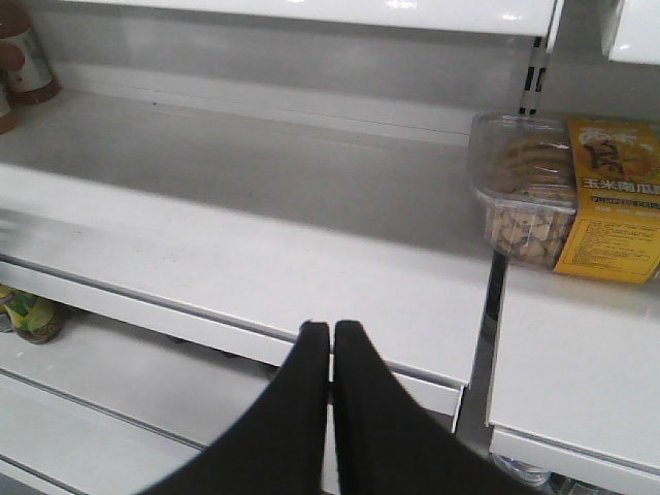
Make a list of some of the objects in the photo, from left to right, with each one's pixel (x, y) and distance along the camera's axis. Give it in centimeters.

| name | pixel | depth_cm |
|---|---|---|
| brown jar | [8, 119] | 76.0 |
| brown jar | [34, 83] | 81.6 |
| green yellow jar | [35, 319] | 78.5 |
| clear plastic lid | [515, 162] | 46.2 |
| clear plastic food container | [521, 168] | 45.4 |

